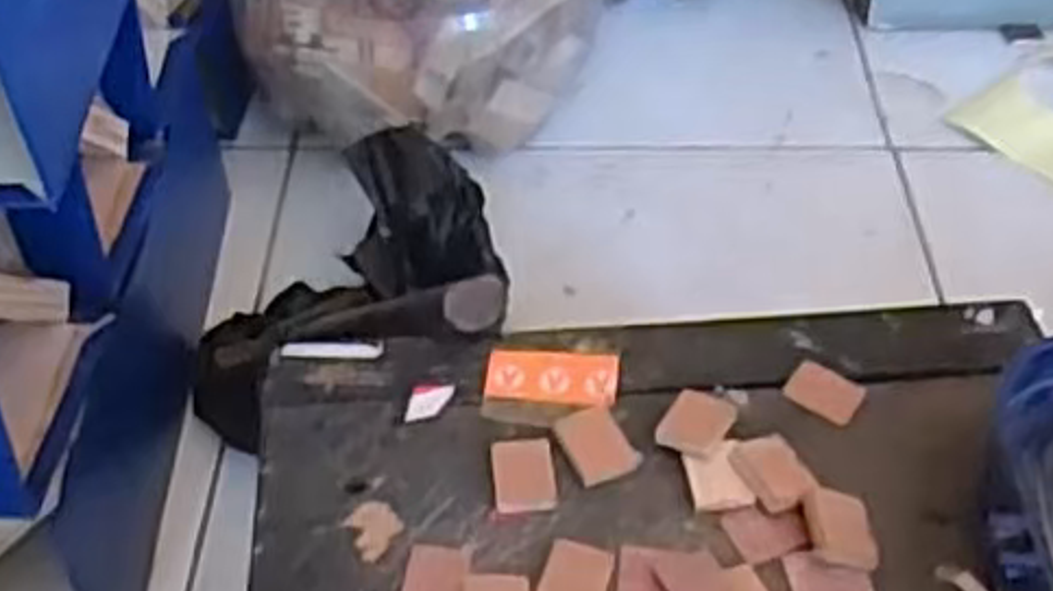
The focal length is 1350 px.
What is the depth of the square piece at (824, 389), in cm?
46.3
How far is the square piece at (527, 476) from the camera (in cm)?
43.7
